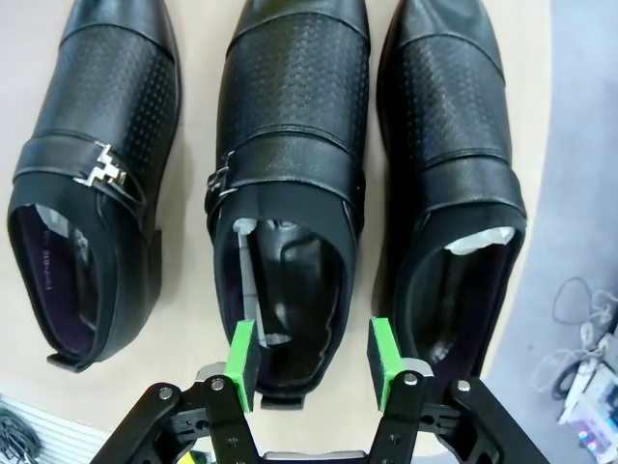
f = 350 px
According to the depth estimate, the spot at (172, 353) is 27.6 centimeters from the camera.
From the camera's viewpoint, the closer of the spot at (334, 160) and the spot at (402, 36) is the spot at (334, 160).
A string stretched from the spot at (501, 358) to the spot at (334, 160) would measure 161.6 centimeters.
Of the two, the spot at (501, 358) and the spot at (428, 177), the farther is the spot at (501, 358).
